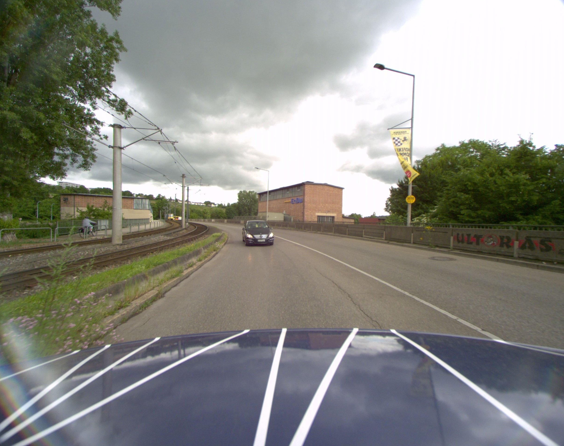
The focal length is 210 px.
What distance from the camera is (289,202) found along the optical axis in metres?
48.0

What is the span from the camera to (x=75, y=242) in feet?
45.8

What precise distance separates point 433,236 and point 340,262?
15.8 ft

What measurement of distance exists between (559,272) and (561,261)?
0.51 meters

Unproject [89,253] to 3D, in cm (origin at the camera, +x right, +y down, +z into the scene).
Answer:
(-865, 138, 960)

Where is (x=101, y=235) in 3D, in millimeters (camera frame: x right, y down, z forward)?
(-15907, 1135, 18789)

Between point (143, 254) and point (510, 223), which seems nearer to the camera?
point (143, 254)

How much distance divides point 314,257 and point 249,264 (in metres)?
2.96

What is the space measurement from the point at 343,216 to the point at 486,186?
35.8m

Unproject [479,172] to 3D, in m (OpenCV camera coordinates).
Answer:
(13.05, -3.35, 13.76)

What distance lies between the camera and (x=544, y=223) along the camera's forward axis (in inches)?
399

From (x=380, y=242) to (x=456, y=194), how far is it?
286 inches

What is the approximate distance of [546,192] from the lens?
41.0ft

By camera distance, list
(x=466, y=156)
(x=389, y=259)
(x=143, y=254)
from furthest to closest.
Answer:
1. (x=466, y=156)
2. (x=143, y=254)
3. (x=389, y=259)

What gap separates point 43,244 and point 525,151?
2890 centimetres

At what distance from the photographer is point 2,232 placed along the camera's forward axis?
42.1 ft

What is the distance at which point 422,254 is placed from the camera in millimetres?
9307

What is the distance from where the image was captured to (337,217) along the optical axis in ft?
155

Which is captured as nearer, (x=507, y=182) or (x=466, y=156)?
(x=507, y=182)

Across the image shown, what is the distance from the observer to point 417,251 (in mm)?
9855

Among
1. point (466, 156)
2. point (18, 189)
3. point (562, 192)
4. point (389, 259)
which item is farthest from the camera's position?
point (466, 156)

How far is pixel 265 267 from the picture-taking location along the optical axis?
7.69m
